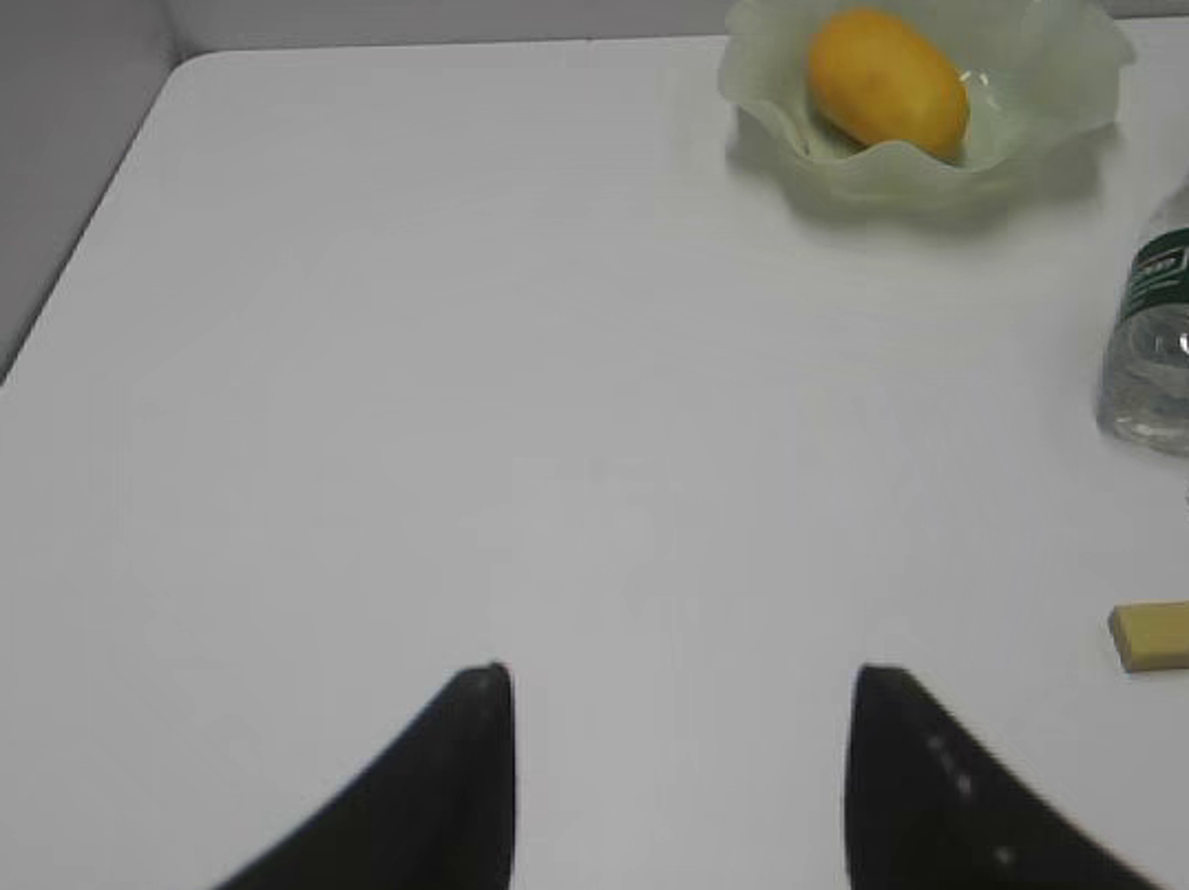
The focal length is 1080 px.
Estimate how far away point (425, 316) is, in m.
0.52
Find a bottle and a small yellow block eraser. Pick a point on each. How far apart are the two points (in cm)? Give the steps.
Bottle: pixel (1181, 369), depth ≈ 41.9 cm
Small yellow block eraser: pixel (1156, 634), depth ≈ 38.2 cm
Difference across the image ≈ 9.9 cm
Depth difference = 41.9 - 38.2 = 3.7 cm
Straight-line distance = √(difference across the image² + depth difference²) = √(9.9² + 3.7²) = 10.6 cm
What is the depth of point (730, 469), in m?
0.45
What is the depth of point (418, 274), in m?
0.54
